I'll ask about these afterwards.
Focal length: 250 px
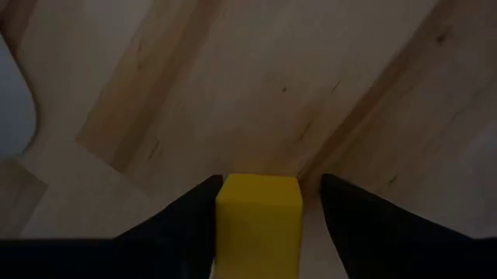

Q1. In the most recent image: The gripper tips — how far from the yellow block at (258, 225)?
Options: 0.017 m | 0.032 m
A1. 0.032 m

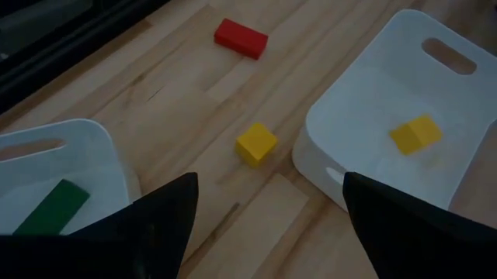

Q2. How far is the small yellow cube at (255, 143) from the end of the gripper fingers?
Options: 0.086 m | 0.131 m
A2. 0.131 m

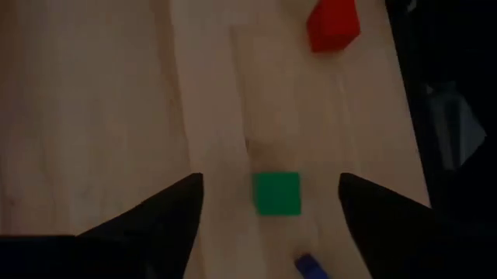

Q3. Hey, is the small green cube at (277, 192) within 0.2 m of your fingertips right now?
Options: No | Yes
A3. Yes

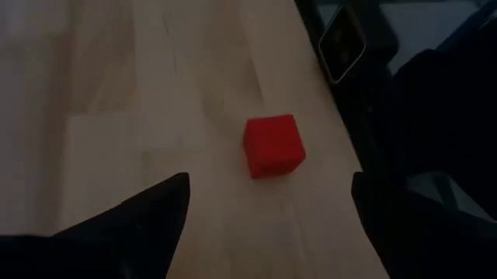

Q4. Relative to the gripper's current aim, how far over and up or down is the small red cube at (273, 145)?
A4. right by 0.003 m / up by 0.003 m

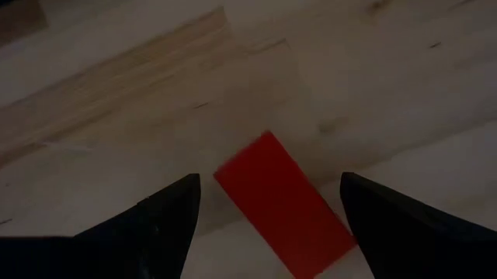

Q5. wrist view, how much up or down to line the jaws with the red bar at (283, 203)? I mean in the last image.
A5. down by 0.002 m

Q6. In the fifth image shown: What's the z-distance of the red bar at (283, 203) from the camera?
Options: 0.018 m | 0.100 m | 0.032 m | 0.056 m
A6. 0.100 m

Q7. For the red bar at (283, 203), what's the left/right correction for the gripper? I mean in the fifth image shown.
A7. right by 0.003 m

